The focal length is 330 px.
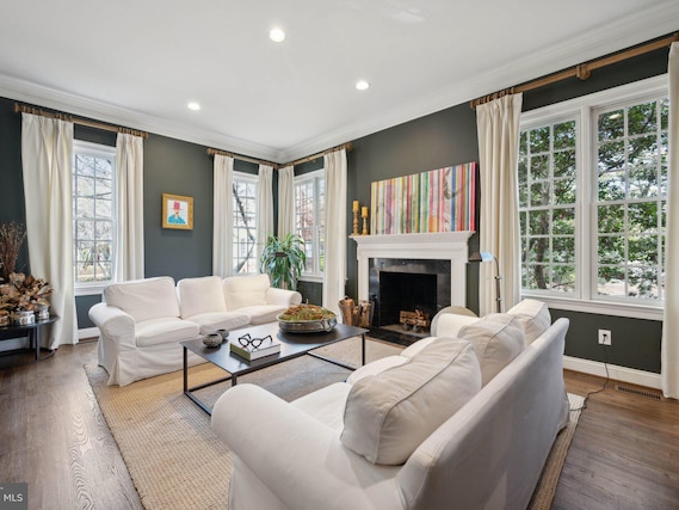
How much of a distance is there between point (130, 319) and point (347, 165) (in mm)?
3493

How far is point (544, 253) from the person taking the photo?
3.36 meters

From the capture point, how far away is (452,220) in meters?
3.82

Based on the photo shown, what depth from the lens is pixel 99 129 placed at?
4.08 m

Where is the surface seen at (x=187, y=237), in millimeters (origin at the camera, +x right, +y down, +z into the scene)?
(-2287, -272, 4904)

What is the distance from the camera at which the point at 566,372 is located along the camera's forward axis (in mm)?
3127

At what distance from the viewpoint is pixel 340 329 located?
9.54 feet

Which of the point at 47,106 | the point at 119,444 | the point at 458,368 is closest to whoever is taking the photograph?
the point at 458,368

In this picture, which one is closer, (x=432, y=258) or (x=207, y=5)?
(x=207, y=5)

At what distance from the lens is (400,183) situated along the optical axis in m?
4.30

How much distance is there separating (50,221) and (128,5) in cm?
255

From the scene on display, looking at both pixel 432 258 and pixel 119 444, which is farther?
pixel 432 258

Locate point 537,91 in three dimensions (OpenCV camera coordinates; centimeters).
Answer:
(193, -160, 333)

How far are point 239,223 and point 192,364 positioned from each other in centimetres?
293

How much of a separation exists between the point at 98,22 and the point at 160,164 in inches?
87.5

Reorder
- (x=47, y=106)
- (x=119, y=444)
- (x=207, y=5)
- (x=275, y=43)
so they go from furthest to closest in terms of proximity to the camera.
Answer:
(x=47, y=106), (x=275, y=43), (x=207, y=5), (x=119, y=444)

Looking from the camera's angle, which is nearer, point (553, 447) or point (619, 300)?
point (553, 447)

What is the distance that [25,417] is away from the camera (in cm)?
216

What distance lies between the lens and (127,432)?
201 centimetres

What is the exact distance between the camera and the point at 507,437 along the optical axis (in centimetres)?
114

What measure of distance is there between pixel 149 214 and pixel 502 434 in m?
4.80

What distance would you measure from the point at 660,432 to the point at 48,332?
214 inches

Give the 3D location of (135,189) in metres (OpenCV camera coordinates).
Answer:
(-2.69, -0.86, 4.25)
